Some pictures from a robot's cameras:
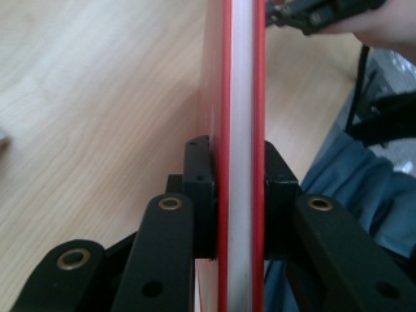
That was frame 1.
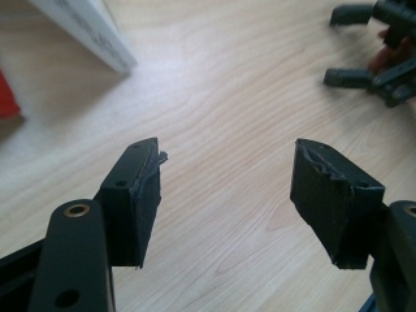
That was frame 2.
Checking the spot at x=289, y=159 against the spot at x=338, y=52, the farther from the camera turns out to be the spot at x=338, y=52.
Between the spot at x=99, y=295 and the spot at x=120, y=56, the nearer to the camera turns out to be the spot at x=99, y=295.
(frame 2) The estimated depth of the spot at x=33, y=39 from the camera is 18 cm.
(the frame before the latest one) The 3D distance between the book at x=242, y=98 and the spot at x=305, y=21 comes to 16 cm.
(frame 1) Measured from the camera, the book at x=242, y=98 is 8 cm away.
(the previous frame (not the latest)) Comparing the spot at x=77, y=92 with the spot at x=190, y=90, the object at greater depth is the spot at x=190, y=90.
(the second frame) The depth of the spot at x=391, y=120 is 36 cm.
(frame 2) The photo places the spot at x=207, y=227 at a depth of 22 cm.
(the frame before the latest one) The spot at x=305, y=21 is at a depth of 21 cm.
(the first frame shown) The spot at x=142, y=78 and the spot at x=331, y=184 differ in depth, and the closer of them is the spot at x=142, y=78.
